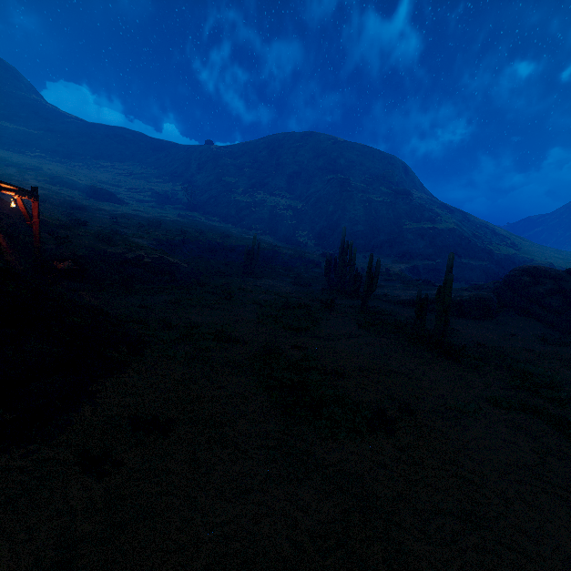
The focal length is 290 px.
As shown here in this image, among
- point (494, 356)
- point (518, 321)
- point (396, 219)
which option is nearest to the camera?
point (494, 356)

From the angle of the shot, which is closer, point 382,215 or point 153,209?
point 382,215

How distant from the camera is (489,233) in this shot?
65.6 meters

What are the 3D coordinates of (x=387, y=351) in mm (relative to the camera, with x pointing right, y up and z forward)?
(3817, -2487, 10868)

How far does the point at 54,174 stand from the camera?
5777 centimetres

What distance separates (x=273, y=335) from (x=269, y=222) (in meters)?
52.7

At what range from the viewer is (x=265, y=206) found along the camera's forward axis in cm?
6724

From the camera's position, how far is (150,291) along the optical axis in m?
17.6

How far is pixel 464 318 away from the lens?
1815 centimetres

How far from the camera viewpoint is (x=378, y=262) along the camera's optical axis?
16.7 meters

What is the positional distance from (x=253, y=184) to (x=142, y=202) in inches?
1118

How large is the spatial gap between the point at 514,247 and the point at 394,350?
67858 millimetres

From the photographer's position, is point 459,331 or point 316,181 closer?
point 459,331

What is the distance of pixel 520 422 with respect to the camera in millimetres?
6762

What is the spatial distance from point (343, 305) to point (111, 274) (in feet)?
46.5

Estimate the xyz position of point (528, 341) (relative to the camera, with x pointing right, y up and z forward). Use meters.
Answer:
(11.71, -2.72, 13.96)

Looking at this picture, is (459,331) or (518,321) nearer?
(459,331)

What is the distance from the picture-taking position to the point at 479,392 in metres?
8.12

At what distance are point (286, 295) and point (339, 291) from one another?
6.95 meters

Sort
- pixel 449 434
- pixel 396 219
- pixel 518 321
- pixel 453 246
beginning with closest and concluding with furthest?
pixel 449 434, pixel 518 321, pixel 453 246, pixel 396 219

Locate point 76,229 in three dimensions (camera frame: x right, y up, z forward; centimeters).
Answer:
(-1545, 410, 2160)

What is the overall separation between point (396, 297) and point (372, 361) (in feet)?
45.2

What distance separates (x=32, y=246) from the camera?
52.3ft
